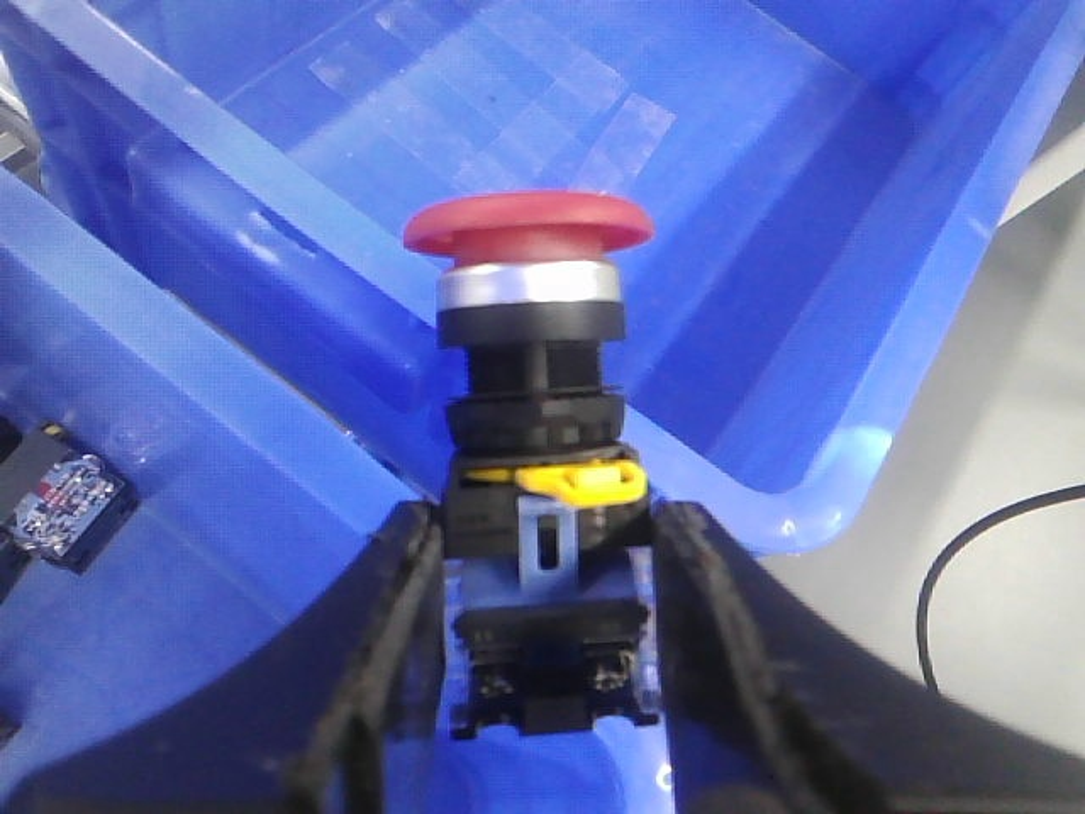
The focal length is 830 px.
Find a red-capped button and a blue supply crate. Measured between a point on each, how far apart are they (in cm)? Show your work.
Red-capped button: pixel (551, 224), depth ≈ 10.7 cm
Blue supply crate: pixel (823, 153), depth ≈ 52.1 cm
Gap across the image ≈ 20.8 cm
Depth gap = 52.1 - 10.7 = 41.4 cm
Distance = √(gap across the image² + depth gap²) = √(20.8² + 41.4²) = 46.3 cm
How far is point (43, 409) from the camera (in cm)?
30.7
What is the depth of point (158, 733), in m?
0.062
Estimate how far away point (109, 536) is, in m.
0.312
